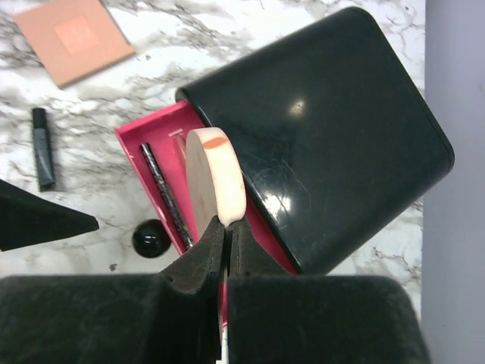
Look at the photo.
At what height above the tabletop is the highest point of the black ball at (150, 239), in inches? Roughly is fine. The top of the black ball at (150, 239) is 6 inches above the tabletop.
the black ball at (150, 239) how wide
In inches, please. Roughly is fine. To fit around the black ball at (150, 239), the fingers should spread 1 inch.
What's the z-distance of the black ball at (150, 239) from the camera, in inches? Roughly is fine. The black ball at (150, 239) sits 9 inches from the camera.
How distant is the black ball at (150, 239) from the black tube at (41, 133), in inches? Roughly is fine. The direct distance between the black tube at (41, 133) and the black ball at (150, 239) works out to 9 inches.
